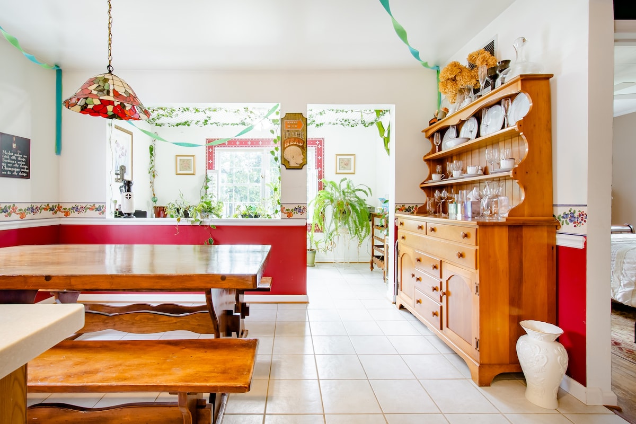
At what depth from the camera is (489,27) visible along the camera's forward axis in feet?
8.75

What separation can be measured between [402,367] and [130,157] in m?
4.72

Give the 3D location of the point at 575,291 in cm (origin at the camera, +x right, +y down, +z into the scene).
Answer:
(152, 47, 182)

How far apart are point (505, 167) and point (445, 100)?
1593mm

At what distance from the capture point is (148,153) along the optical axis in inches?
211

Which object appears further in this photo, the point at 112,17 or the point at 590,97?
the point at 112,17

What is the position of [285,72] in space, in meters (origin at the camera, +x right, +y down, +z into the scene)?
(-0.36, -1.57, 3.47)

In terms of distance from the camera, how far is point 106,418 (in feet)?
4.33

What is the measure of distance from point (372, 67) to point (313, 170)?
2455 millimetres

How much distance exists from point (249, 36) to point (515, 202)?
8.58ft

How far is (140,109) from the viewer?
188 centimetres

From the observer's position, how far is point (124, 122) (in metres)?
4.52

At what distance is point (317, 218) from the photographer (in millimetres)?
5188

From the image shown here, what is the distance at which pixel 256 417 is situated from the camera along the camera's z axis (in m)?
1.63

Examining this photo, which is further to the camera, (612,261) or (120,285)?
(612,261)

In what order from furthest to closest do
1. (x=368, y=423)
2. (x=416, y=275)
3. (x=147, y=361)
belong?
1. (x=416, y=275)
2. (x=368, y=423)
3. (x=147, y=361)

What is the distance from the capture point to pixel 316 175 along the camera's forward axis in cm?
559

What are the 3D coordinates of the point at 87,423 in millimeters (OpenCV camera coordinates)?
(-977, 896, 1307)

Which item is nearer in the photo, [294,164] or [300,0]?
[300,0]

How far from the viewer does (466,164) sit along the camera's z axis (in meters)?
2.87

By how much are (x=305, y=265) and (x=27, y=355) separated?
3.10 m

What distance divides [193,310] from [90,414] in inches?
36.7

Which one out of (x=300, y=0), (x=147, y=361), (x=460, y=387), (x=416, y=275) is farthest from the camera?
(x=416, y=275)
